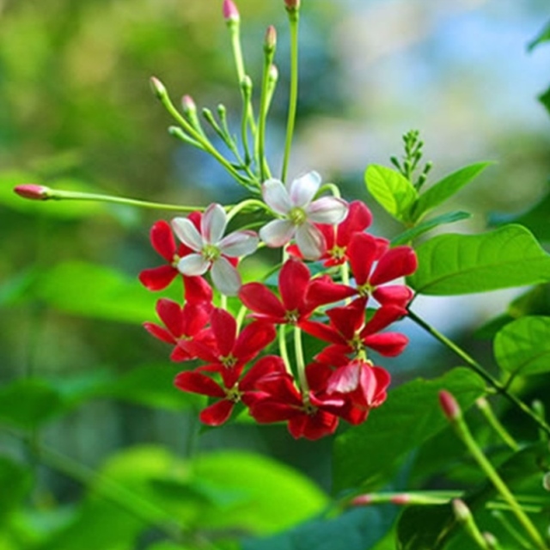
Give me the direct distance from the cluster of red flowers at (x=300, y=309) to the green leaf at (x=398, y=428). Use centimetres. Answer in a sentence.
The distance of the cluster of red flowers at (x=300, y=309) from the green leaf at (x=398, y=428) is about 11.0cm.

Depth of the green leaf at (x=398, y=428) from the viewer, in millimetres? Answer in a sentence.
The distance between the lens and the green leaf at (x=398, y=428) is 706mm.

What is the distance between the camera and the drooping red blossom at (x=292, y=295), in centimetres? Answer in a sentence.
Relative to the camera, the drooping red blossom at (x=292, y=295) sits at a depth of 61.1cm.

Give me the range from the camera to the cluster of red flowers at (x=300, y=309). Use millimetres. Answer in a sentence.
In this image, the depth of the cluster of red flowers at (x=300, y=309) is roughly 614mm.

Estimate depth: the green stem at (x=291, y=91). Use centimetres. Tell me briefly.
The depth of the green stem at (x=291, y=91) is 65.4cm.

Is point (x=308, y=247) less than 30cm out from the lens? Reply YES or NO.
NO

